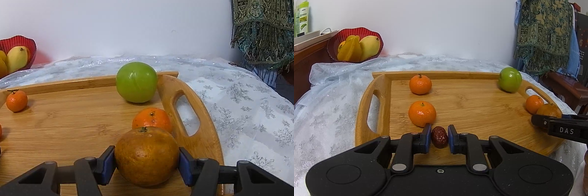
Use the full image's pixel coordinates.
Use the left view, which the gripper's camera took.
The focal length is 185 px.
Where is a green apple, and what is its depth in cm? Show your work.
Position in the image: (137, 82)
Edges: (115, 82), (157, 82)
Size in the image = 157 − 115 = 42 px
Real size ≈ 5.8 cm
Distance = focal length × real size / size in the image = 185 × 5.8 / 42 = 25.5 cm
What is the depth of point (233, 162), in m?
0.178
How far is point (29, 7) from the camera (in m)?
0.512
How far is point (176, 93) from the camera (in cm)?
25.7
